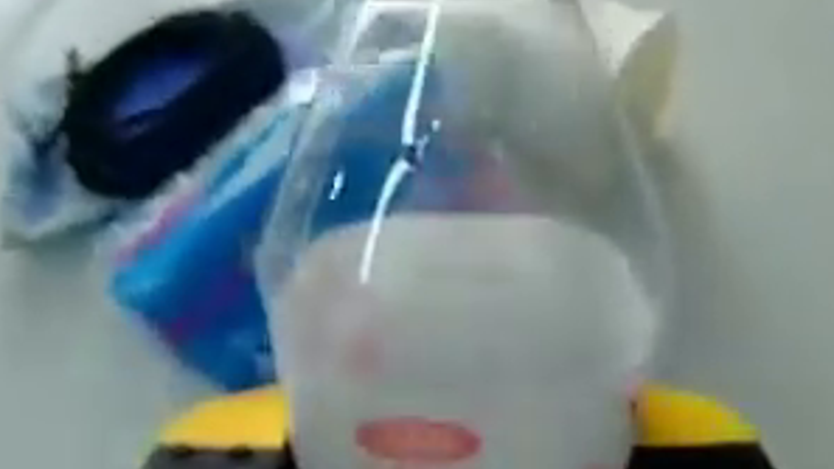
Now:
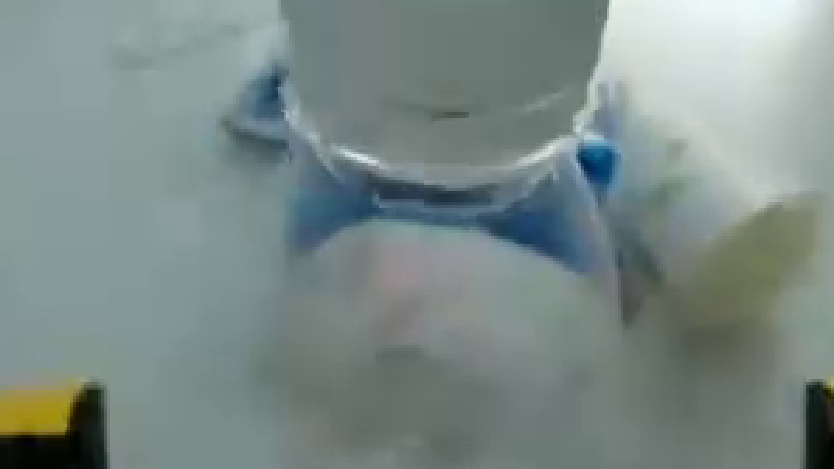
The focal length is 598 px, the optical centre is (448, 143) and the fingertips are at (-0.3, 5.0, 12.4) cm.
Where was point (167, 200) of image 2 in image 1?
out of view
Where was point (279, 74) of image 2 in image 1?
[43, 139]
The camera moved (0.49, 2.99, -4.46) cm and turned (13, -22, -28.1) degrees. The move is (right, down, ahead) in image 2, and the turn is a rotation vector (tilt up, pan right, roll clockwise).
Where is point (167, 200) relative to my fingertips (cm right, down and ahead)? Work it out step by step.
Same point in image 1: out of view, so can't triangulate
Depth by eye ≈ 26.9 cm
Right of the camera ≈ -13.8 cm
Down from the camera ≈ 2.8 cm
From the fingertips = (right, down, depth) - fingertips = (-13.8, 2.8, 26.9) - (-0.3, 5.0, 12.4) = (-13.5, -2.2, 14.5) cm
Between the fingers? no
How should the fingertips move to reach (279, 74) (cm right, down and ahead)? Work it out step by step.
Same point in image 1: (43, 139)
Lens distortion: too large to triangulate
Depth by eye ≈ 32.5 cm
Right of the camera ≈ -9.5 cm
Down from the camera ≈ -3.9 cm
From the fingertips = (right, down, depth) - fingertips = (-9.5, -3.9, 32.5) - (-0.3, 5.0, 12.4) = (-9.2, -8.9, 20.1) cm
Between the fingers? no
